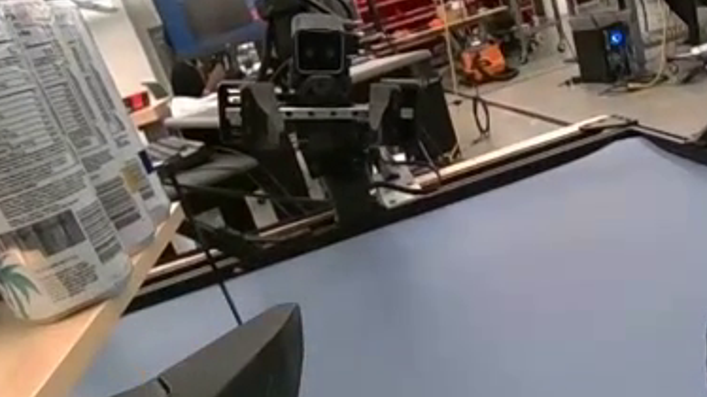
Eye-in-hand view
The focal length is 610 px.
Which one's further back, point <269, 95> or point <106, 231>?
Answer: Point <269, 95>
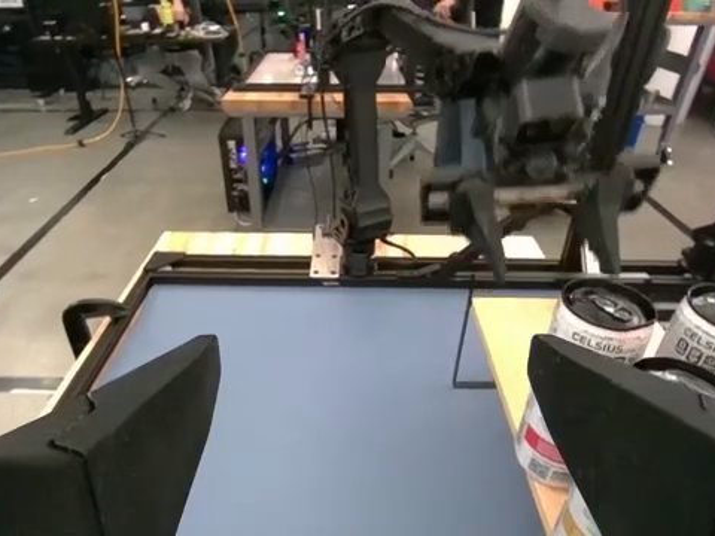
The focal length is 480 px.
Which one's further back, point <49, 133> or point <453, 344>?
Answer: Point <49, 133>
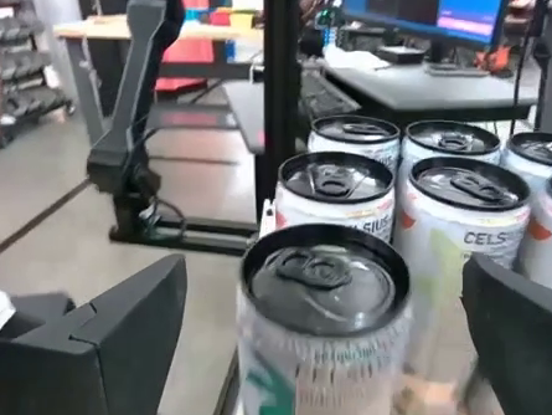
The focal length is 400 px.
Which one's further back, point <390, 249> or point <37, 154>?
Answer: Point <37, 154>
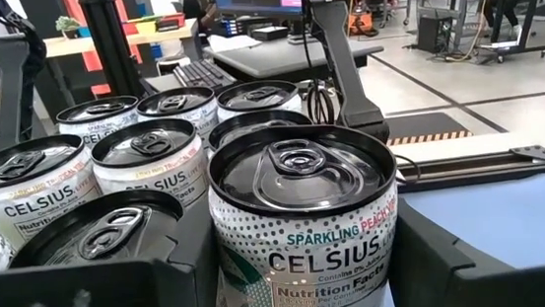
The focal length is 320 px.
Which one's further back, point <481, 181> or point <410, 63>?
Answer: Point <410, 63>
